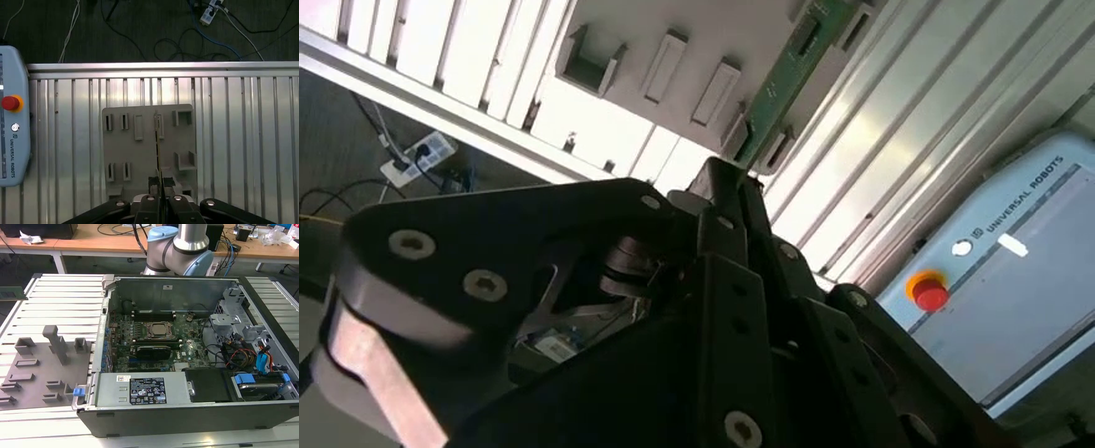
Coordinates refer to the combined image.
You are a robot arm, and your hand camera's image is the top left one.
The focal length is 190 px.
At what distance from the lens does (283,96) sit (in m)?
0.440

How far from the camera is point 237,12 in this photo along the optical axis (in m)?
1.326

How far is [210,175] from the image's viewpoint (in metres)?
0.429

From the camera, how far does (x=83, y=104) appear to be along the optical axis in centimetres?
42.6

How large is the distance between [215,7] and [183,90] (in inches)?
44.99

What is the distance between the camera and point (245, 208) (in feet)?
1.414

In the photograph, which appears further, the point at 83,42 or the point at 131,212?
the point at 83,42

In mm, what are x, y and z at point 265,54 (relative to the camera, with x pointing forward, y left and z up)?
(1332, -854, 437)

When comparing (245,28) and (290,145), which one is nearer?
(290,145)

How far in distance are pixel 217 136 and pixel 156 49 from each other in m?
1.007

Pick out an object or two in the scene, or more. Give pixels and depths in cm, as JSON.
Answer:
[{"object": "grey fixture plate", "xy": [145, 159], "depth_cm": 41.8}, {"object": "teach pendant", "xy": [13, 135], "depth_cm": 38.0}]

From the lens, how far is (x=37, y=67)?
423 mm

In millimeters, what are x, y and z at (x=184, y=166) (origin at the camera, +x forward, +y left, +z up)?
(393, -77, -110)

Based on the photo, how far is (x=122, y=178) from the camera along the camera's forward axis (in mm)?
415

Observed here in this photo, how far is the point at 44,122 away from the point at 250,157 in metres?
0.486

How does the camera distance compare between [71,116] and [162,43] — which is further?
[162,43]

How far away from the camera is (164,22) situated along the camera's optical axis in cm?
130.1

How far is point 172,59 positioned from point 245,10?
656 mm
